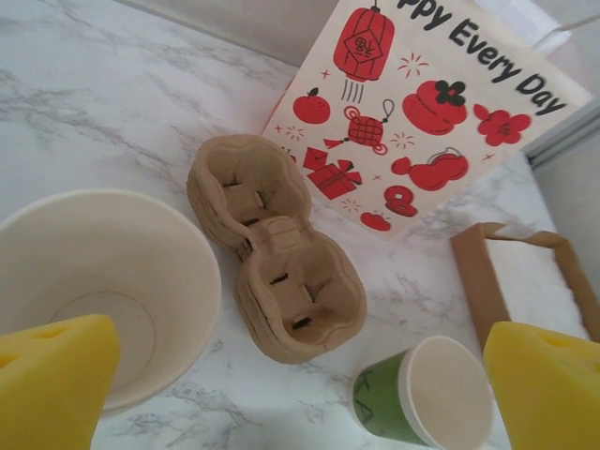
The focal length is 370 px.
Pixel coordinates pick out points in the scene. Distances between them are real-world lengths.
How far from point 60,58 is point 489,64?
43.4 cm

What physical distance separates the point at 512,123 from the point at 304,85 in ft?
0.626

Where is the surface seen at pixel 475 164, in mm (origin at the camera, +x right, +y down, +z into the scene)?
(176, -58, 363)

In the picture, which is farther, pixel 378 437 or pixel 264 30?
pixel 264 30

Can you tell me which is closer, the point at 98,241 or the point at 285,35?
the point at 98,241

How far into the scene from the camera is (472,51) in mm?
283

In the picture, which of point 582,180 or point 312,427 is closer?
point 312,427

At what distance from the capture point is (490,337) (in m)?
0.092

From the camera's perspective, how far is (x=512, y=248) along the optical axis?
1.822ft

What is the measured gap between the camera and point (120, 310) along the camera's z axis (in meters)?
0.228

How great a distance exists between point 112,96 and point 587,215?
85.0cm

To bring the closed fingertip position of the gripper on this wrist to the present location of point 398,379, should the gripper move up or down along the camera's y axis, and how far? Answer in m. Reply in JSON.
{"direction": "down", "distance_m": 0.094}

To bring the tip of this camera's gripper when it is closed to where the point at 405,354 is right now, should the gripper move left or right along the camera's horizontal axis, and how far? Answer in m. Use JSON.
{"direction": "right", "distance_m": 0.088}

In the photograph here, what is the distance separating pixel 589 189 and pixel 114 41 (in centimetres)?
86.6

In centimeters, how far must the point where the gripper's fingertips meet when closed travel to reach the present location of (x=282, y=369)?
28.0

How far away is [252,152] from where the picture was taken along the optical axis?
0.365m

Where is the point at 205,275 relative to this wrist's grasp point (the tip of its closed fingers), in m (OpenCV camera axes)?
(-0.043, -0.006, 0.069)

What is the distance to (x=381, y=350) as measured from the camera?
0.409 m

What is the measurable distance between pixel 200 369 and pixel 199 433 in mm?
49

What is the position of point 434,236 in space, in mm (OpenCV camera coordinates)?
(199, 19, 536)

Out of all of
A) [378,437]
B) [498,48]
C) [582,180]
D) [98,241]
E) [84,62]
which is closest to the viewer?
[98,241]

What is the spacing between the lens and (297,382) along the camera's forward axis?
35.3 cm

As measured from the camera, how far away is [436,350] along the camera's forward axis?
0.320 m

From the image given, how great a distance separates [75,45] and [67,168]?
169mm

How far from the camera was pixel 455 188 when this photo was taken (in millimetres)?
393

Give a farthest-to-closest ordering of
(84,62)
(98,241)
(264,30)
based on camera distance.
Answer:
1. (264,30)
2. (84,62)
3. (98,241)

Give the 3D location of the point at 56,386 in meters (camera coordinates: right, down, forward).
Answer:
(-0.048, 0.033, 0.072)
